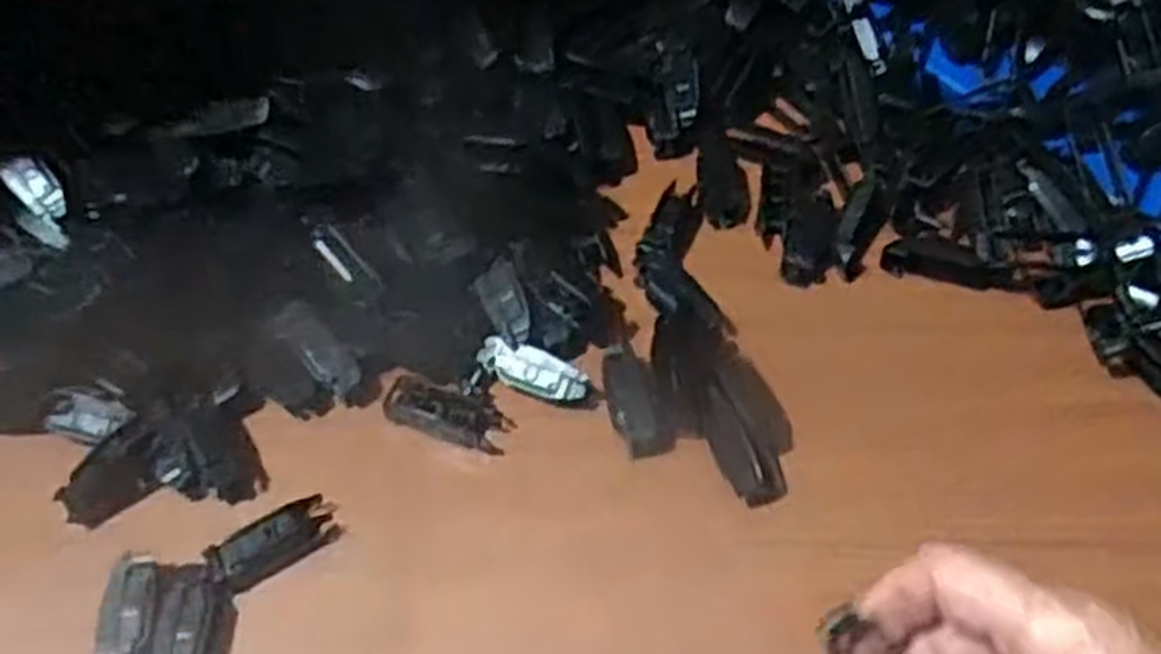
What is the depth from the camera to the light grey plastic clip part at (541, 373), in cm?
46.2
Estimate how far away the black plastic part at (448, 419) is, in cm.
45.8
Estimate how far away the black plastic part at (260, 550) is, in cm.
42.6
